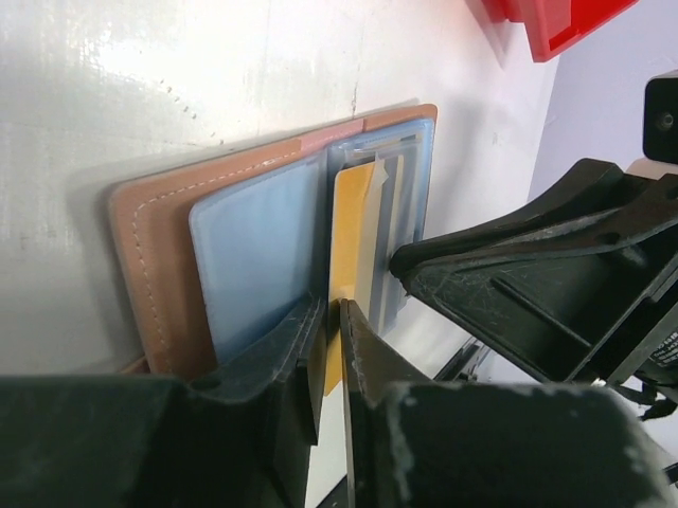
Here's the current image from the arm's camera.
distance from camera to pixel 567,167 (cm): 58.8
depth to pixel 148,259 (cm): 8.9
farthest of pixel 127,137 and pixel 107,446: pixel 127,137
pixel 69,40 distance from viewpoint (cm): 7.0
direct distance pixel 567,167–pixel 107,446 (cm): 66.8
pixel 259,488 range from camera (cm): 6.4
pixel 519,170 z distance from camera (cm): 48.3
